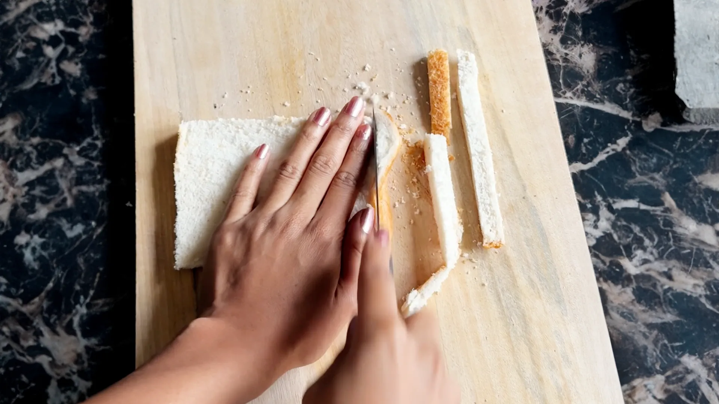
* **depth to the knife blade:** 43.4cm
* **dist the slice of white bread near 222,168 to the spot at pixel 659,308:** 30.6cm
* **real distance the knife blade near 376,170 to the spot at pixel 49,345:** 24.8cm
* **depth to the slice of white bread near 222,168:** 46.7cm
* **the spot at pixel 68,94 → the spot at pixel 68,81 length:** 1.1cm
* **depth of the spot at pixel 68,81:** 51.9cm
